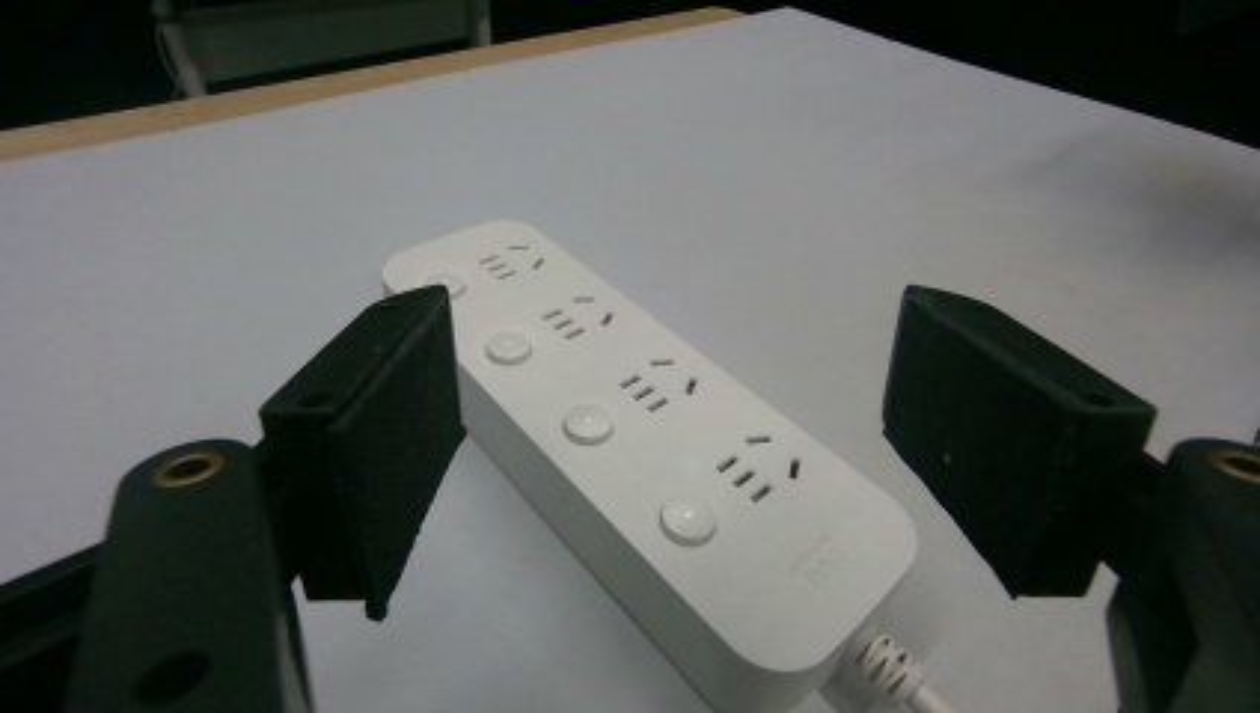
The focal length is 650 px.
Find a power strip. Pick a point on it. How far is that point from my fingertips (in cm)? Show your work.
Where the fingertips would meet: at (687, 368), depth ≈ 11.2 cm
Power strip: at (738, 536), depth ≈ 16.8 cm
Ahead = object depth - fingertip depth = 16.8 - 11.2 = 5.6 cm
Right of the fingertips ≈ 1.8 cm
Down from the fingertips ≈ 4.5 cm
Straight-line distance = √(ahead² + right² + down²) = √(5.6² + 1.8² + 4.5²) = 7.4 cm
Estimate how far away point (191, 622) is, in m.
0.05
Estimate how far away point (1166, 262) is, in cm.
35.4
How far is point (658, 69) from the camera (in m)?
0.54
